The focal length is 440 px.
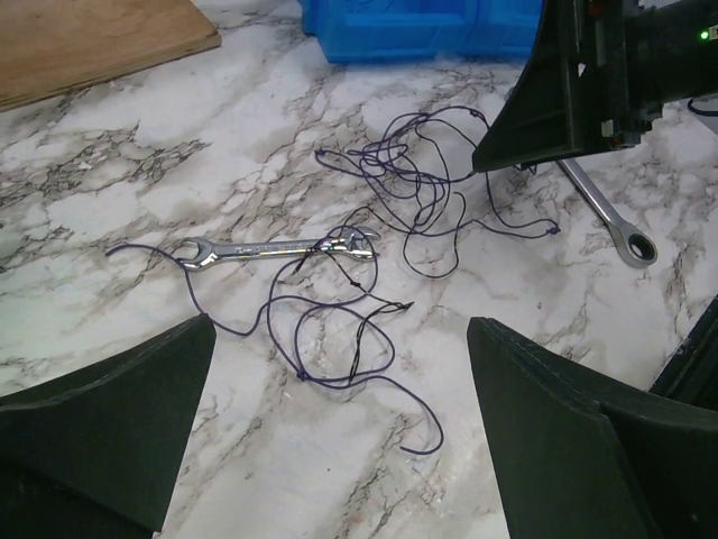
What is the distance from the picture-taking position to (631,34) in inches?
10.22

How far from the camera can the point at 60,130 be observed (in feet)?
1.08

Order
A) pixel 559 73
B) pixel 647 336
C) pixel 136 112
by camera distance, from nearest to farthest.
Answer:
pixel 559 73 < pixel 136 112 < pixel 647 336

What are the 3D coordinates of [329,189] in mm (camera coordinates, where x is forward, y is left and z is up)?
(365, 27, 71)

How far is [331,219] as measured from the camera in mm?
352

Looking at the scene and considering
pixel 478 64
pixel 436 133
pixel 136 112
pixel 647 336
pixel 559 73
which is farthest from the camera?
pixel 478 64

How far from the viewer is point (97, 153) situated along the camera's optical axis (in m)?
0.33

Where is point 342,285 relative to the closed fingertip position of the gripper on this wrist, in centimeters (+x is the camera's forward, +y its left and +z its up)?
(17.8, 0.8, 1.1)

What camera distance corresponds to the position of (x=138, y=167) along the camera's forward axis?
33.0 centimetres

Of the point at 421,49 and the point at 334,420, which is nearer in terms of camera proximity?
the point at 334,420

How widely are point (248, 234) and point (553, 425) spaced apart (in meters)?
0.28

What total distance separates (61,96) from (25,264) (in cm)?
15.0

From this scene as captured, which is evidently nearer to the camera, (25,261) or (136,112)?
(25,261)

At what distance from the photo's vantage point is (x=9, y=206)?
29.3 centimetres

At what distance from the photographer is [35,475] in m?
0.07

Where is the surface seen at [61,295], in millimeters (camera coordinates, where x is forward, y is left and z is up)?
(275, 190, -13)

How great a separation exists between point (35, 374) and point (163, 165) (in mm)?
169

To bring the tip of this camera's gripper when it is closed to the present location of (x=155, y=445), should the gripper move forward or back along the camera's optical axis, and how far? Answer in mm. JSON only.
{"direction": "back", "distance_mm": 40}

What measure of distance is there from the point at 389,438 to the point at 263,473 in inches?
3.23

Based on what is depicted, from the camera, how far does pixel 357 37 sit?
0.40 metres

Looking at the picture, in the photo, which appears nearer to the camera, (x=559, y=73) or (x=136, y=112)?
(x=559, y=73)

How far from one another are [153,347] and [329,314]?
204 millimetres

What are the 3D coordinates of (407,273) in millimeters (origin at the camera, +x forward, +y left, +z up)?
(346, -36, 1)

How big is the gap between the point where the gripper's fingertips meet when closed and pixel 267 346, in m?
0.16

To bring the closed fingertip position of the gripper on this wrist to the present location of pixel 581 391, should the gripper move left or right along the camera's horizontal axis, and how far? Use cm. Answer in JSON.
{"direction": "right", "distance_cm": 4.9}

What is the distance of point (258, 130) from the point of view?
1.228 feet

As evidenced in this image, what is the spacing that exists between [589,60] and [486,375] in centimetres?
22.9
